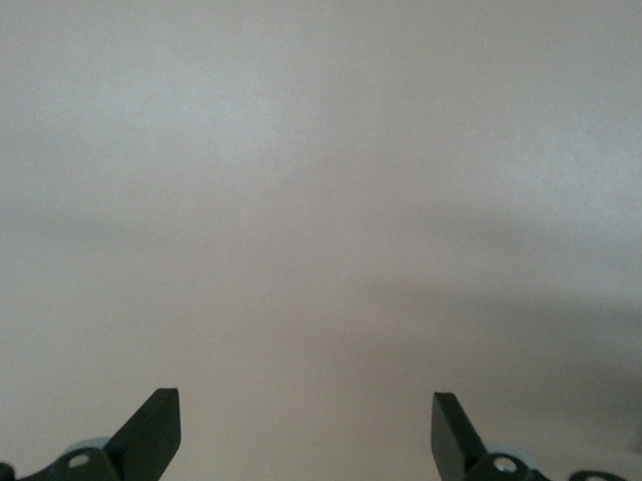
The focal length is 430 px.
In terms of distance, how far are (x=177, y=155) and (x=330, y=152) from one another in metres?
0.179

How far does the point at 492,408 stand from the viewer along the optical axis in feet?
1.760

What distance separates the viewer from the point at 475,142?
1.585 ft

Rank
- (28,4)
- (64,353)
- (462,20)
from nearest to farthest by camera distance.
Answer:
(462,20) < (28,4) < (64,353)

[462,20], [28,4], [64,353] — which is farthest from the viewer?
[64,353]

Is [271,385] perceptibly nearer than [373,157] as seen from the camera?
No

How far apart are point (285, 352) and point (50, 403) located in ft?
1.086

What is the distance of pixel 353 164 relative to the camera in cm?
49.7

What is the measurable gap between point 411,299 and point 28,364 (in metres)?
0.510

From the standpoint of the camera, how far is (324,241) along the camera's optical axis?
1.689 ft

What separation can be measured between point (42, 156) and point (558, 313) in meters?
0.651

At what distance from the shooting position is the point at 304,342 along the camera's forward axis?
1.768ft

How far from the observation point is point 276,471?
1.880ft

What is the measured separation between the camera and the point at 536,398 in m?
0.530

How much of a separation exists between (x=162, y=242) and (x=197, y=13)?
0.264 meters

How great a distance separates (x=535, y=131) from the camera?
476 millimetres

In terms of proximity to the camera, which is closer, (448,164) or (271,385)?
(448,164)

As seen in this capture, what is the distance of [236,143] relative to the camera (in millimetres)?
503

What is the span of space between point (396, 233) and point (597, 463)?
0.407 meters

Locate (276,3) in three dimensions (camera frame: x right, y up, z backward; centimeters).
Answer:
(-4.8, 25.7, -47.3)

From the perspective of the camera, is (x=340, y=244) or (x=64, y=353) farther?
(x=64, y=353)

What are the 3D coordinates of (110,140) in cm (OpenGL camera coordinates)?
(-24.7, 11.7, -51.2)

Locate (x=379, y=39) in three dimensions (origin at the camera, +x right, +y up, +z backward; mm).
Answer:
(64, 220, -472)
